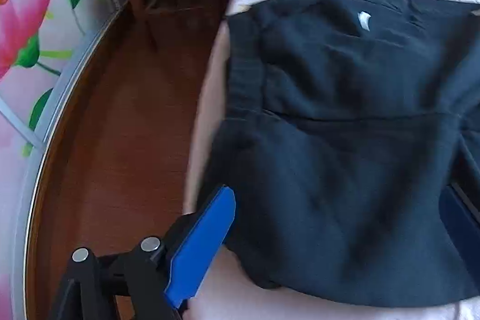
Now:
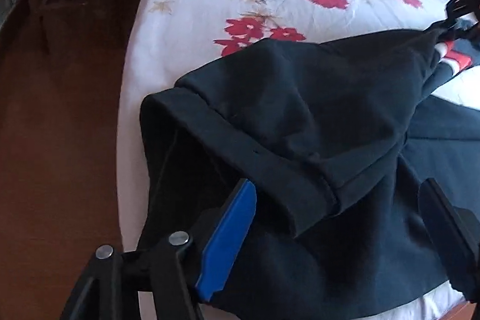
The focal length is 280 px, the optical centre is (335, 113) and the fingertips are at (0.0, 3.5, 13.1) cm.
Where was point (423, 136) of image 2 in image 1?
out of view
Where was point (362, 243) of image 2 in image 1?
[391, 231]
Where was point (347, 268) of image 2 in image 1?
[368, 254]
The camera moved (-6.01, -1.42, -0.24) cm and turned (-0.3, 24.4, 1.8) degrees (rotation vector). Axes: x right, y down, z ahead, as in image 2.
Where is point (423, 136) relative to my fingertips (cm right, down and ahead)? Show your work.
Match in image 1: out of view, so can't triangulate
Depth by eye ≈ 34.1 cm
Right of the camera ≈ 11.2 cm
Down from the camera ≈ 2.8 cm
Offset = (right, down, depth) - fingertips = (11.2, 2.8, 34.1) - (0.0, 3.5, 13.1) = (11.2, -0.7, 21.0) cm
Would closing now pinch that exact spot? no
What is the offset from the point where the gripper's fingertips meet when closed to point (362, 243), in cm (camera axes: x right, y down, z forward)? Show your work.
Match in image 1: (391, 231)
Lens distortion: noticeable, but triangulation still works here
Without the rotation = (391, 231) rotated by (0.3, -24.4, -1.8) degrees = (274, 230)
Disparity in x = 274 - 362 = -88 px
Pixels from centre = 274 - 335 = -61 px
Depth = (focal length · move right - pixels from centre · move ahead) / disparity = (280 · (-6.01) - (-61) · (-0.24)) / (-88) = (-1682.8 - 14.64) / (-88) = -1697.44 / (-88) = 19.3 cm
Right of the camera ≈ 2.1 cm
Down from the camera ≈ 9.7 cm
Offset = (right, down, depth) - fingertips = (2.1, 9.7, 19.3) - (0.0, 3.5, 13.1) = (2.1, 6.2, 6.2) cm
Would closing now pinch that exact spot? no
